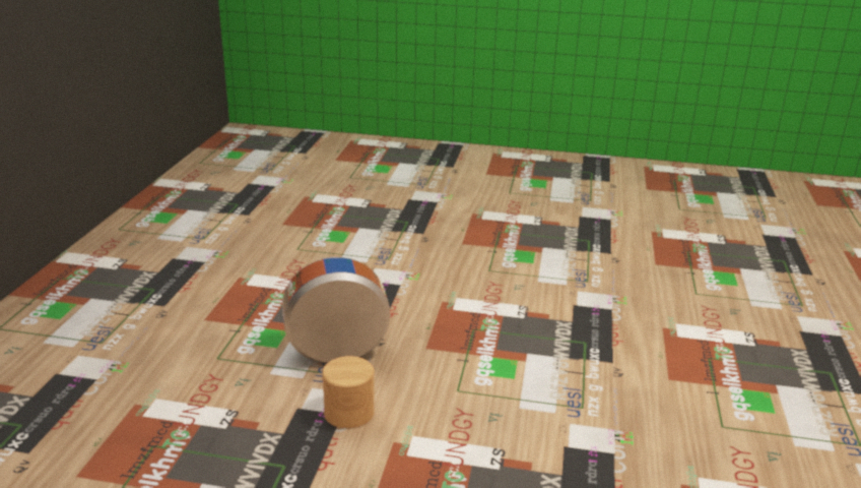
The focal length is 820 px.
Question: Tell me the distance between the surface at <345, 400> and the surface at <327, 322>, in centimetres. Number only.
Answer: 8

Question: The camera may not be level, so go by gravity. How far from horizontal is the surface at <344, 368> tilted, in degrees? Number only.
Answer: 0

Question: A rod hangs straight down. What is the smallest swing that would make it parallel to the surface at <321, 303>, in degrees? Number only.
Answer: 0

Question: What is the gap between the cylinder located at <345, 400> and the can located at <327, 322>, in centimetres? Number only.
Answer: 4

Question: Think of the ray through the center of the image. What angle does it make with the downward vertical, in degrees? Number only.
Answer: 63

